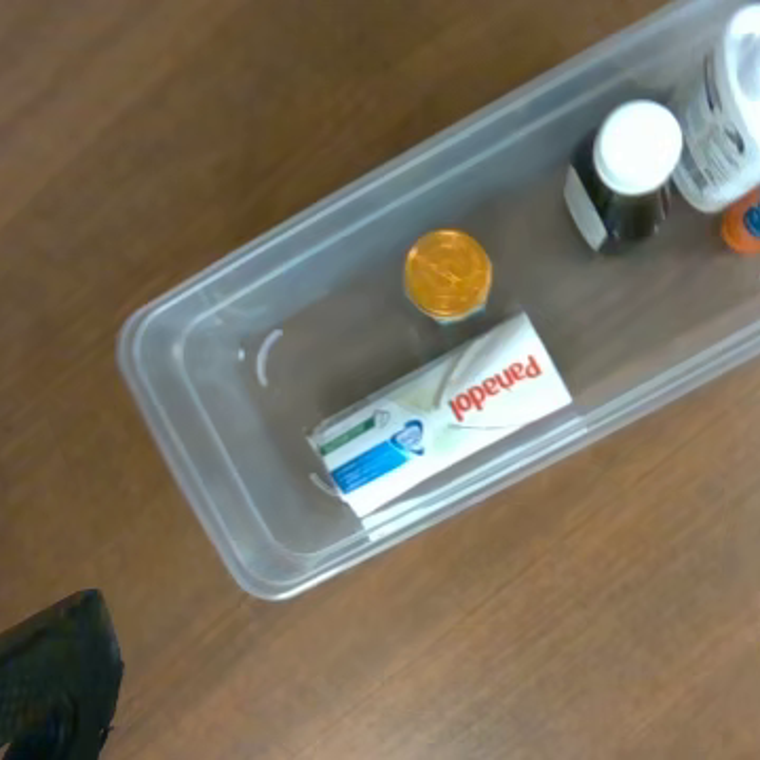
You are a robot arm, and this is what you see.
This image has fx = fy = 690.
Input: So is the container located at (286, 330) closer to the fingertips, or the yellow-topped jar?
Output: The yellow-topped jar
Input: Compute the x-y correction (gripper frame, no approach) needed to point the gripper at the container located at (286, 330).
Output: 91 mm left / 66 mm down
